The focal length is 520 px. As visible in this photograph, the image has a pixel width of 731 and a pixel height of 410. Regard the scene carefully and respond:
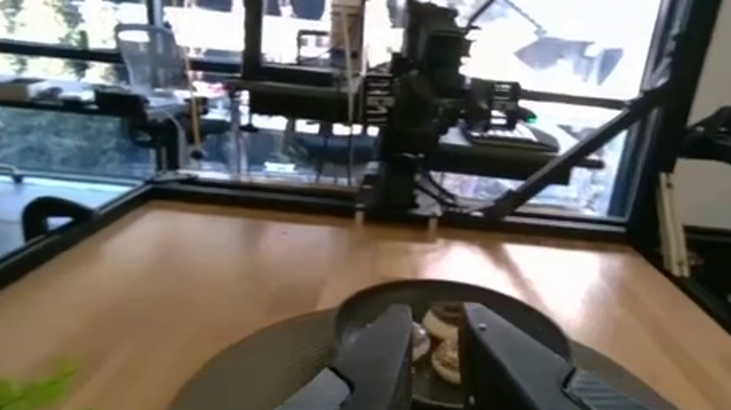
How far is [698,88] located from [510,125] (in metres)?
0.282

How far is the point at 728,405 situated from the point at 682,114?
429 mm

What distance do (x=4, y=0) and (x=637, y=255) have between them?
10.886 ft

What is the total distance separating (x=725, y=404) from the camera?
386mm

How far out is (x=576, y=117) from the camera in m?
3.006

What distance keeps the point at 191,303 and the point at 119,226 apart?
0.221 meters

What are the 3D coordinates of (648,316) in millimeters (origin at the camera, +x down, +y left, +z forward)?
(118, -300, 528)

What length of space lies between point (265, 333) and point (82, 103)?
1537mm

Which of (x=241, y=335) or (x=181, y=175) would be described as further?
(x=181, y=175)

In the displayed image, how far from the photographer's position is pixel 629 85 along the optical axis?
115.76 inches

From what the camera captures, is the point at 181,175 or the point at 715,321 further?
the point at 181,175

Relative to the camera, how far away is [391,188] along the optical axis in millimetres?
741

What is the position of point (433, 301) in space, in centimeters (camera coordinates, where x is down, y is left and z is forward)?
(9.3, -6.5, 49.0)

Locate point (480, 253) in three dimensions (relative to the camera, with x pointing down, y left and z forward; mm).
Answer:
(63, -148, 660)

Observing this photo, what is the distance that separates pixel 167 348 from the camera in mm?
401

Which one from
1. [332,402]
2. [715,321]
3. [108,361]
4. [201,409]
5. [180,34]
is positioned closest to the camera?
[332,402]

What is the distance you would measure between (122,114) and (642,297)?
64.97 inches

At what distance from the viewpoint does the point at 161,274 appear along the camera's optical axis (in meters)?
0.520

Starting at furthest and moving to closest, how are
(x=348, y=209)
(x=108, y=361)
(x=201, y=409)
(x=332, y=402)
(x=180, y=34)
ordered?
(x=180, y=34) > (x=348, y=209) > (x=108, y=361) > (x=201, y=409) > (x=332, y=402)

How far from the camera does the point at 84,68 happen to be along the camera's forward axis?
9.688 feet

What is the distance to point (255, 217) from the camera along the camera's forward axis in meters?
0.710

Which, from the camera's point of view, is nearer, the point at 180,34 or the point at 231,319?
the point at 231,319

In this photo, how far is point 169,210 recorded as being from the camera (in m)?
0.705
